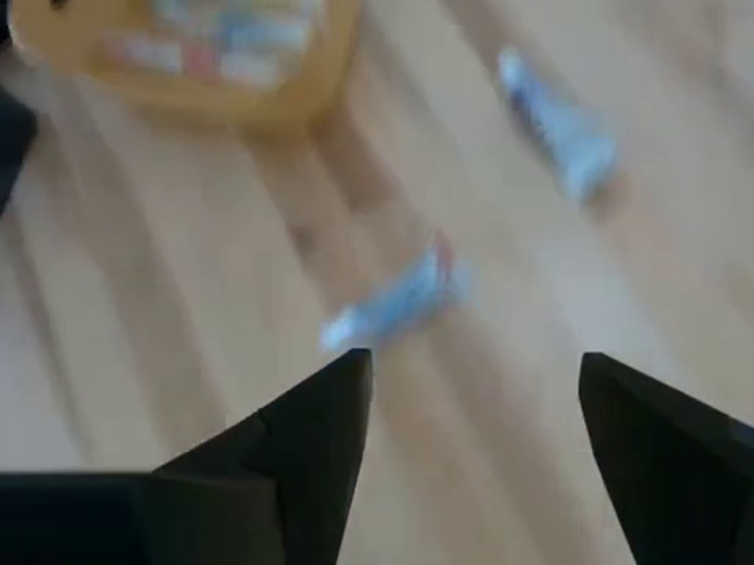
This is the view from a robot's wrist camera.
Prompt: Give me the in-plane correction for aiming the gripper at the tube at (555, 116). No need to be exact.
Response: Translate 0.07 meters to the right and 0.04 meters up.

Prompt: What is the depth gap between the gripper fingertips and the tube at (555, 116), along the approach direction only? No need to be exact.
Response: 0.24 meters forward.

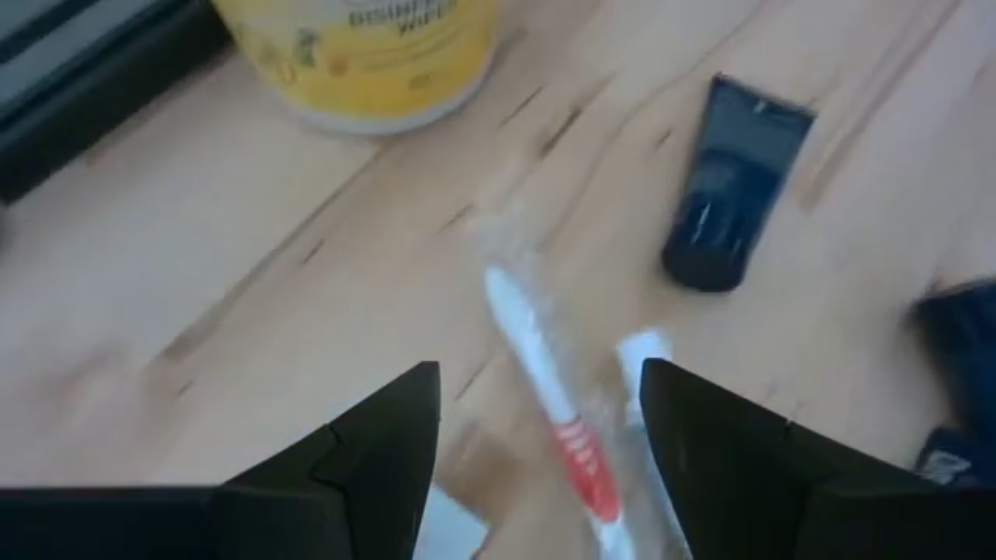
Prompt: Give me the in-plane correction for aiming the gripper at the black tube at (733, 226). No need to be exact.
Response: Translate 0.07 meters to the right and 0.02 meters up.

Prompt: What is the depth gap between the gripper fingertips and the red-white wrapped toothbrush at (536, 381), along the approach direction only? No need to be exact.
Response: 0.06 meters forward.

